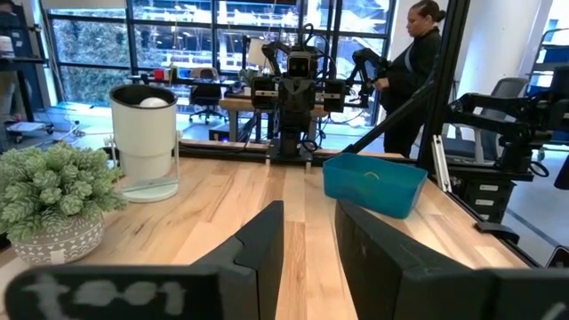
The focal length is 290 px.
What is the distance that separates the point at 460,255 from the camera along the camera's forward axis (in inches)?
16.69

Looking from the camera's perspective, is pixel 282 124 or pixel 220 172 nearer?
pixel 220 172

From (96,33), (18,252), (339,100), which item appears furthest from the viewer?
(96,33)

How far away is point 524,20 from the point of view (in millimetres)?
2981

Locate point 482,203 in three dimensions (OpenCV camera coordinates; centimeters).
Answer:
(52.9, 10.9, 77.1)

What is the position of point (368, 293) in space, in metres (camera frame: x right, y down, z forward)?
(0.022, 0.035, 0.076)

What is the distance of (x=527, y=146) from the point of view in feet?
2.407

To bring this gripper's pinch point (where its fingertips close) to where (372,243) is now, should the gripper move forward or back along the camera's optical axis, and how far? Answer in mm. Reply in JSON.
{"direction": "back", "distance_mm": 37}

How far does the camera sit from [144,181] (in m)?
0.563

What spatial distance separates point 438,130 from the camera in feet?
2.362

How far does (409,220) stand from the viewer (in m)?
0.519

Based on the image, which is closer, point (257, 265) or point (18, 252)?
point (257, 265)

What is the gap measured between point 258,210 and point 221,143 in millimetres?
409

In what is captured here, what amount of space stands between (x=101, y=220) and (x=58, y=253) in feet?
0.186

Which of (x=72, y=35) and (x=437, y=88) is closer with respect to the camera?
(x=437, y=88)

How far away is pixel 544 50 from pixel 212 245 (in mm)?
4102

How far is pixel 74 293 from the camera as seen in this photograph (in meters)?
0.035

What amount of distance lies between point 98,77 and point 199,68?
5.366ft

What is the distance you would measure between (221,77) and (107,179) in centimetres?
409.7

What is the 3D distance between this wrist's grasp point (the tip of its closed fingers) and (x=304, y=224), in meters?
0.385

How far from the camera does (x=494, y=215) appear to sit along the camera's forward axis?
2.554 feet

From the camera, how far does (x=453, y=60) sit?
0.659m

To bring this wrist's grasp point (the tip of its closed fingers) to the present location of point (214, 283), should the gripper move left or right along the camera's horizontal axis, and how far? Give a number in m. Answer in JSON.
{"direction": "left", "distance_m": 0.019}

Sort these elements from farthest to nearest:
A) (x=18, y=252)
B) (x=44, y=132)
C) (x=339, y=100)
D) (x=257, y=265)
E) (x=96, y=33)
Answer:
(x=96, y=33) → (x=44, y=132) → (x=339, y=100) → (x=18, y=252) → (x=257, y=265)

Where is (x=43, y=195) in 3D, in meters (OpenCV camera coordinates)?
(-0.260, 0.034, 0.304)

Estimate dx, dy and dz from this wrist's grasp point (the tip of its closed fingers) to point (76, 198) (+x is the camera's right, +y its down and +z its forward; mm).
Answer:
(-244, 21, 209)

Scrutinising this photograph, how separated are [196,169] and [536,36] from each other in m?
3.856
